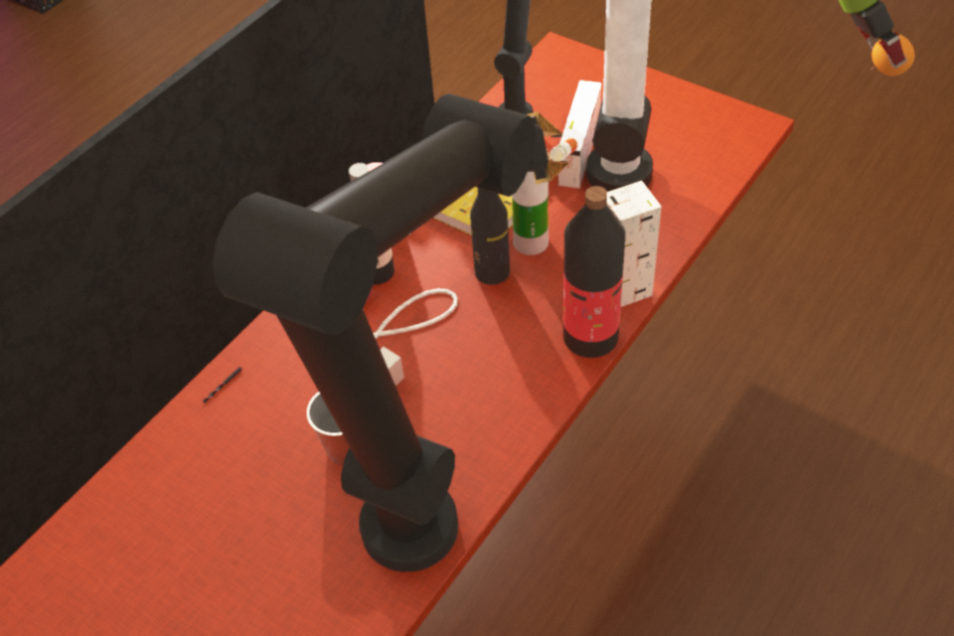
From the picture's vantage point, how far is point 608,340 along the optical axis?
5.692 feet

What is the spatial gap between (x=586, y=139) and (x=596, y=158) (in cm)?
3.9

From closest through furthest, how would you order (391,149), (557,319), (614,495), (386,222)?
1. (386,222)
2. (557,319)
3. (614,495)
4. (391,149)

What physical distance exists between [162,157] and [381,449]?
0.927 meters

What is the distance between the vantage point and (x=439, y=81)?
329.6 centimetres

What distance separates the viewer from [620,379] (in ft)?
8.417

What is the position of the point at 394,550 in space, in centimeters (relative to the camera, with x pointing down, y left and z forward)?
(31.4, 11.2, 151.9)

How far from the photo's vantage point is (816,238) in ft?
9.232

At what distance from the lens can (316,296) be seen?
38.58 inches

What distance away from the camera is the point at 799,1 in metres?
3.458

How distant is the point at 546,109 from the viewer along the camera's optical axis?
2.148 m

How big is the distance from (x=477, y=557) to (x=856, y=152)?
5.096 ft

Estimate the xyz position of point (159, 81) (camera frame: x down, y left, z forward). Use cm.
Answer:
(-70.7, 95.1, 336.6)

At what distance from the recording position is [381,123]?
2.541 metres

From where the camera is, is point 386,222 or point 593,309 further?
point 593,309

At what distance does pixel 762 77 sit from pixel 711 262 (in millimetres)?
758

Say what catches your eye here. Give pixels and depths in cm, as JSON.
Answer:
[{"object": "box", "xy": [639, 238], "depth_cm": 171.2}]

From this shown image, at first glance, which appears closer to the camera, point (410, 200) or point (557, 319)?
point (410, 200)
